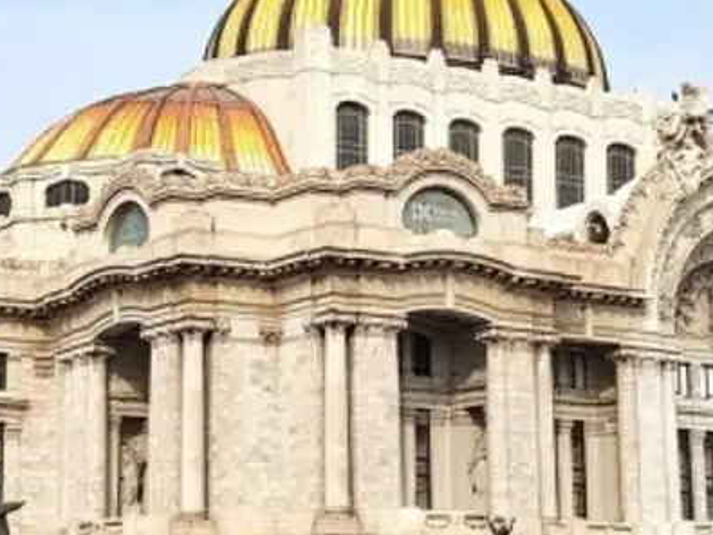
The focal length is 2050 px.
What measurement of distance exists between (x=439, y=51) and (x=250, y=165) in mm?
9626

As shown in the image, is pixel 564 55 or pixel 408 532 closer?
pixel 408 532

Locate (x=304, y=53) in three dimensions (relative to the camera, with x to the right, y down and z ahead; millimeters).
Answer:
(-1823, -7432, 71431)

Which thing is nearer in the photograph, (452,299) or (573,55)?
(452,299)

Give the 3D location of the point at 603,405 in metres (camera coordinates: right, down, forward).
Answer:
(7.86, 4.39, 65.23)

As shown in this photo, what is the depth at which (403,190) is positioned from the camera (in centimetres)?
5944

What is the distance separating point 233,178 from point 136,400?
782 centimetres

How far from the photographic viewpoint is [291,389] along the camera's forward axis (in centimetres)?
5847

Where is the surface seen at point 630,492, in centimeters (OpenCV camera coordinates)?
(839, 687, 6268)

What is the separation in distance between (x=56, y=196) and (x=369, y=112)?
37.6ft

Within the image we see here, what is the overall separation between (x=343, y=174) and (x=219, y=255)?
4300 mm

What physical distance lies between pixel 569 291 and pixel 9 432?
17.6 meters

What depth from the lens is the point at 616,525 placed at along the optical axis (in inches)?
2443

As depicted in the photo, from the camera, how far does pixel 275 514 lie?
5760 cm

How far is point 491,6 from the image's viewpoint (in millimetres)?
77348

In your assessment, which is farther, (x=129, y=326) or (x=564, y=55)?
(x=564, y=55)

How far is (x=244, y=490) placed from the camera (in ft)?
189

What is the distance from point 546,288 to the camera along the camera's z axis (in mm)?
60909

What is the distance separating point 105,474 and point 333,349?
28.7 ft

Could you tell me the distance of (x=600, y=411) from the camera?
214 ft

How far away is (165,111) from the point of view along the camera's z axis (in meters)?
69.6
